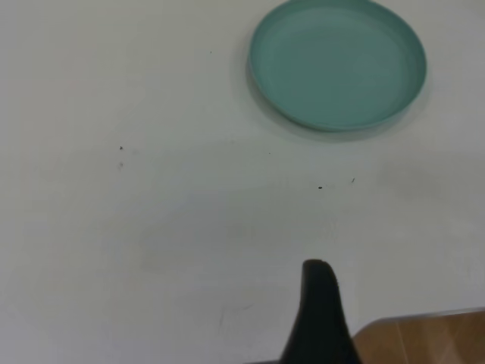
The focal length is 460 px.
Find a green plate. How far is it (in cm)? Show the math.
Position in the image: (339, 64)
Endpoints: (249, 65), (426, 65)
Span in pixels = 426 - 249 = 177 px
True span ≈ 19.8 cm
Distance from the camera = focal length · true span / span in pixels = 460 · 19.8 / 177 = 51.5 cm
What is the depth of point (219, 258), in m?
0.434
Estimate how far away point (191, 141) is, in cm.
49.4
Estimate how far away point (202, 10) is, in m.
0.579
